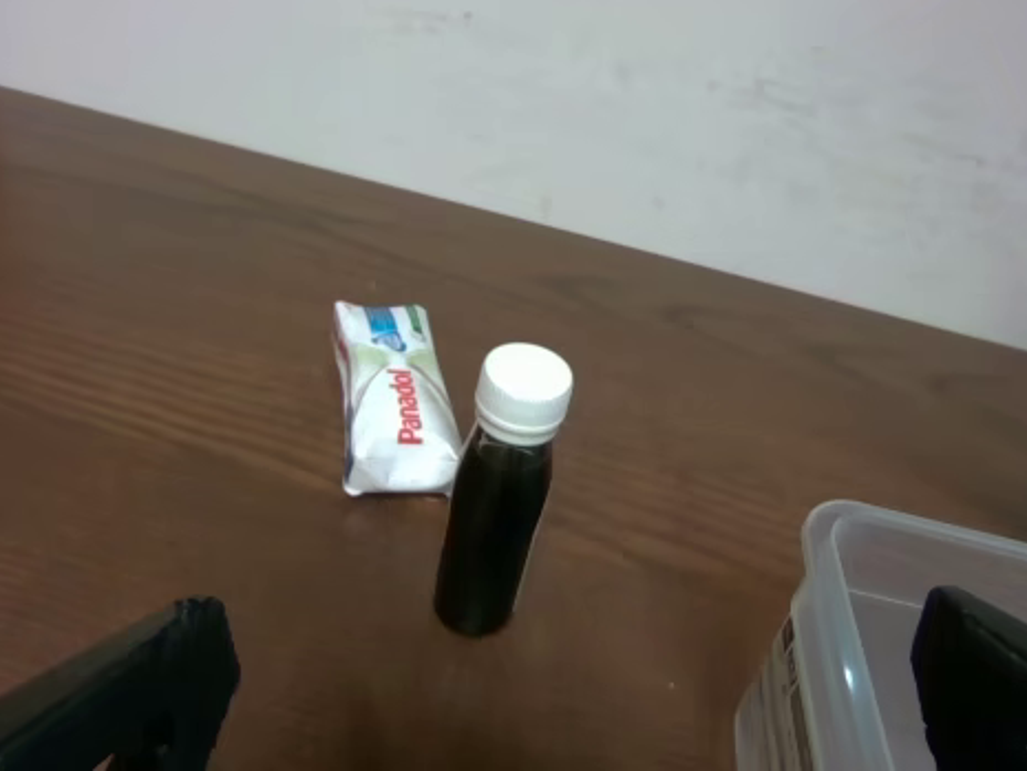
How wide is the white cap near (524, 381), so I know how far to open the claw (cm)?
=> around 3 centimetres
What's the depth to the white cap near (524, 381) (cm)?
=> around 22 centimetres
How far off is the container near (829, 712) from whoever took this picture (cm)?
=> around 16 centimetres
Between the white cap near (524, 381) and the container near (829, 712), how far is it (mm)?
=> around 120 millimetres
